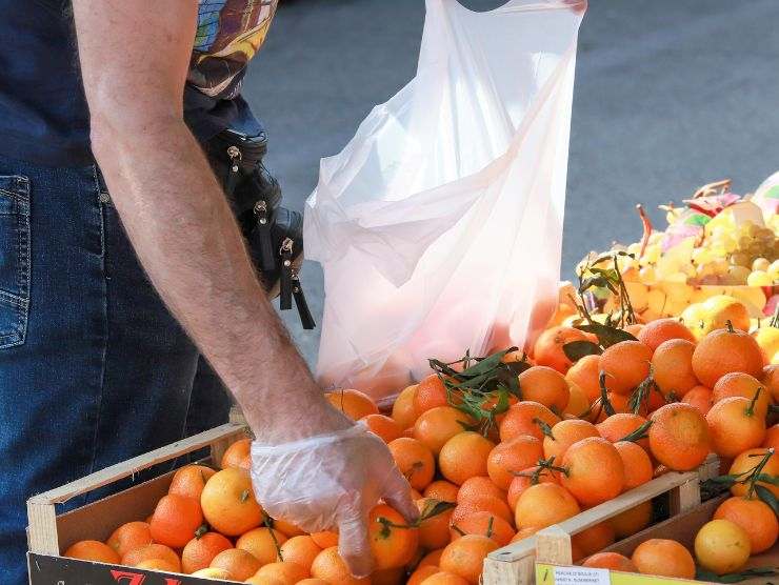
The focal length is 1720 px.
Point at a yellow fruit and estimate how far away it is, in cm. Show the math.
Pixel: (722, 546)
Opposite edges: (695, 537), (748, 557)
Size in pixels = √((748 − 695)² + (557 − 537)²) = 57 px
True size ≈ 4.9 cm
Depth = focal length × true size ÷ size in pixels = 1720 × 4.9 ÷ 57 = 147.9 cm
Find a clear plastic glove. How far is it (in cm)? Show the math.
Pixel: (332, 486)
Opposite edges: (252, 461), (416, 516)
Size in pixels = √((416 − 252)² + (516 − 461)²) = 173 px
True size ≈ 14.6 cm
Depth = focal length × true size ÷ size in pixels = 1720 × 14.6 ÷ 173 = 145.2 cm
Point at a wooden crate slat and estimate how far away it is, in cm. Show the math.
Pixel: (137, 465)
Opposite edges: (32, 501), (244, 427)
Size in pixels = √((244 − 32)² + (501 − 427)²) = 225 px
True size ≈ 21.2 cm
Depth = focal length × true size ÷ size in pixels = 1720 × 21.2 ÷ 225 = 162.1 cm
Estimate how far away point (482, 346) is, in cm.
188.3
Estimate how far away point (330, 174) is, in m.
1.942
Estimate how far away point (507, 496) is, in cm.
155.3
